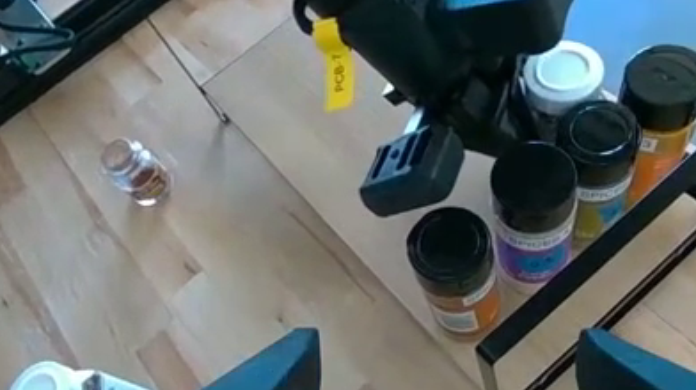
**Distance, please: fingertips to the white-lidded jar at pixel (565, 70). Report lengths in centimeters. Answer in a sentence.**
The straight-line distance between the gripper tips and the white-lidded jar at pixel (565, 70) is 26.7 cm.

